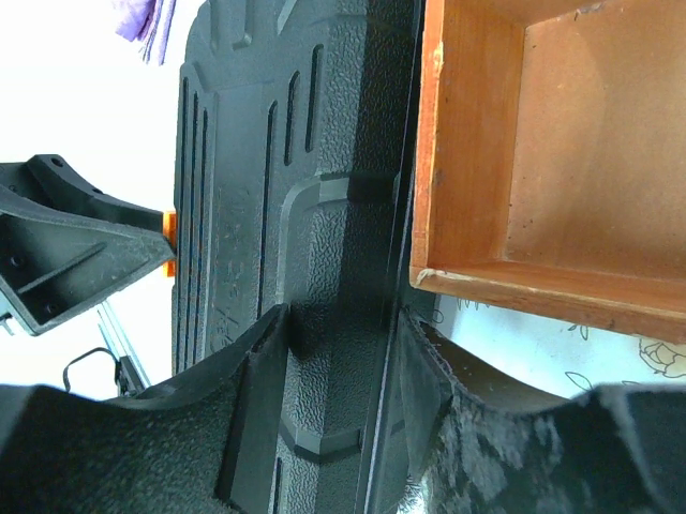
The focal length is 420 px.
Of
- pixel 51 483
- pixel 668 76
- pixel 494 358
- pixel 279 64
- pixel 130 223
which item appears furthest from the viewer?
pixel 130 223

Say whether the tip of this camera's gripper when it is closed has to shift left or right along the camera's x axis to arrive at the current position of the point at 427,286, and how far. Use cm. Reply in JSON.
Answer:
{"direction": "right", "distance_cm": 2.4}

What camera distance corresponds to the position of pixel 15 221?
0.688ft

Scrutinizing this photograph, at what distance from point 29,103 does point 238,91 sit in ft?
1.98

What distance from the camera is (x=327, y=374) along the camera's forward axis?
0.425 ft

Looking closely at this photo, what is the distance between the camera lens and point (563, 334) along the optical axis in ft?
0.45

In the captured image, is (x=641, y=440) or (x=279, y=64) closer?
(x=641, y=440)

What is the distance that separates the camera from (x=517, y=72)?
0.456 feet

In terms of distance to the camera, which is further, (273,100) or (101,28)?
(101,28)

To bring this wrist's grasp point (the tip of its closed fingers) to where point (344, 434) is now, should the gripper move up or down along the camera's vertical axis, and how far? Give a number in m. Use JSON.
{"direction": "down", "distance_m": 0.039}

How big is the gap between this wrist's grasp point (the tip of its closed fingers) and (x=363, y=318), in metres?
0.02

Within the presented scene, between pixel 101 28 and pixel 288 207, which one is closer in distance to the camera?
pixel 288 207

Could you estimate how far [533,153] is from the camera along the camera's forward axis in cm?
14.0

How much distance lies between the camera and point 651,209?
0.12m

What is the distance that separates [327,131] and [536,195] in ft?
0.24

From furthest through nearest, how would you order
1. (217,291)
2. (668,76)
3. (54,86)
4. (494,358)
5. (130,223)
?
1. (54,86)
2. (130,223)
3. (217,291)
4. (494,358)
5. (668,76)

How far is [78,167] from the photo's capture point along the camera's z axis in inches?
25.13

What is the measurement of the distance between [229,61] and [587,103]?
12.9cm

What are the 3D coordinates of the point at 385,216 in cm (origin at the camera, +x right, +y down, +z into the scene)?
(1.2, -1.4, 12.8)

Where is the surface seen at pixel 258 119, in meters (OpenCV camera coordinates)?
(-0.031, -0.051, 0.149)

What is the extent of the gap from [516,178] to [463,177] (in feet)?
0.10

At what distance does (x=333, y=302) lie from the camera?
12.6 cm

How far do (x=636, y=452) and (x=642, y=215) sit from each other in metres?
0.11

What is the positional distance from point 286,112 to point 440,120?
49 mm

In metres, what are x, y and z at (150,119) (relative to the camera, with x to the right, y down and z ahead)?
(-0.215, -0.156, 0.456)

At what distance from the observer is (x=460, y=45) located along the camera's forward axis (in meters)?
0.12

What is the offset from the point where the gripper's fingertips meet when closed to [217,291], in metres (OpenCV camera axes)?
(-0.057, -0.005, 0.037)
